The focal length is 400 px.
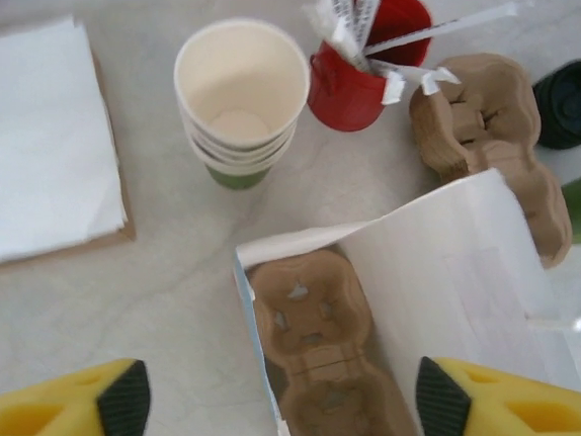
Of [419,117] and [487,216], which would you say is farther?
[419,117]

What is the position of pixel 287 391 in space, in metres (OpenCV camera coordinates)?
(-0.002, 0.149, 0.335)

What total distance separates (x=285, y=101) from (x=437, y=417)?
25.8cm

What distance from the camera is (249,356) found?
390 millimetres

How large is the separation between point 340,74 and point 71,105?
0.794 feet

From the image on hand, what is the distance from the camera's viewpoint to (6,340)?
36.1cm

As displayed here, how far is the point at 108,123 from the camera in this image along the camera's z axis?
357mm

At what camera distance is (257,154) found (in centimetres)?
27.9

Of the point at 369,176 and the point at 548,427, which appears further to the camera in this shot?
the point at 369,176

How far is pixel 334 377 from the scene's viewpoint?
33.9 centimetres

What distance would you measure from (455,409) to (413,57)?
35.7cm

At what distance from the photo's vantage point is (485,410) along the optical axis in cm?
6.5

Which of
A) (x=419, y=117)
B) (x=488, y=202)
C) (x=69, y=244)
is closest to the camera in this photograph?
(x=488, y=202)

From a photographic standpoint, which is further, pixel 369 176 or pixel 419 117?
pixel 369 176

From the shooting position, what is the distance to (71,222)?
0.332 m

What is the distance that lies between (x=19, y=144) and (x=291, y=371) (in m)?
0.307

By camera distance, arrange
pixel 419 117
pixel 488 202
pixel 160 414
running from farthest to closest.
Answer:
pixel 419 117
pixel 160 414
pixel 488 202

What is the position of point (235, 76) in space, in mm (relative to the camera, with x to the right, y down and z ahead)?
(-41, -105, 297)

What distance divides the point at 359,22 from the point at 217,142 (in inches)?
8.00

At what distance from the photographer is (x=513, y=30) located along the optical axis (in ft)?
1.684

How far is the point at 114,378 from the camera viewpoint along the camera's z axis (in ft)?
0.245

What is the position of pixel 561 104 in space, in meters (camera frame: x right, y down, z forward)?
(0.302, -0.126, 0.451)

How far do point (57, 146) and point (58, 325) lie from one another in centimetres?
17.0
